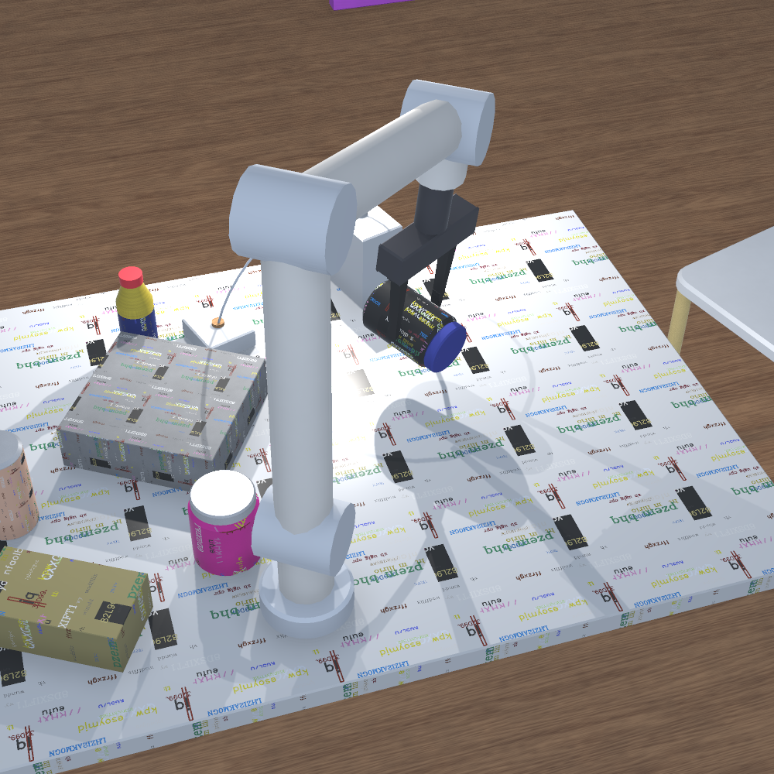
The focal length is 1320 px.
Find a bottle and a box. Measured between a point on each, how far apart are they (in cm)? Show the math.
Bottle: at (135, 304), depth ≈ 169.0 cm
Box: at (71, 608), depth ≈ 138.2 cm
Difference across the image ≈ 33.9 cm
Depth difference = 169.0 - 138.2 = 30.8 cm
Distance = √(difference across the image² + depth difference²) = √(33.9² + 30.8²) = 45.8 cm
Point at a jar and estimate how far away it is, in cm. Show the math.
Location: (223, 522)
Opposite edges: (222, 470), (225, 575)
Span in pixels = √((225 - 222)² + (575 - 470)²) = 105 px
Physical span ≈ 11.9 cm
Distance = focal length × physical span / span in pixels = 1320 × 11.9 / 105 = 149.6 cm
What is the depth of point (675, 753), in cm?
213.1
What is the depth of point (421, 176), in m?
1.46
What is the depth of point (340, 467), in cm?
162.3
